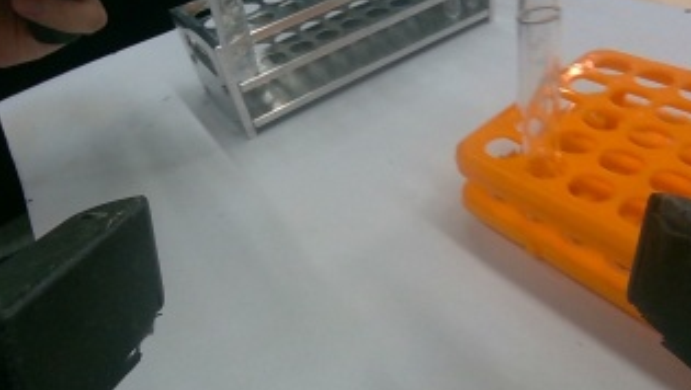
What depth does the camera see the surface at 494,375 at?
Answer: 7.6 in
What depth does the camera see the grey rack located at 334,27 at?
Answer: 14.2 in
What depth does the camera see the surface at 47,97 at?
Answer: 18.8 in
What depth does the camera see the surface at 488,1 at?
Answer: 16.3 in
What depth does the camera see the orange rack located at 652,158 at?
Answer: 7.9 in
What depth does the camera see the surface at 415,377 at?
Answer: 7.8 in
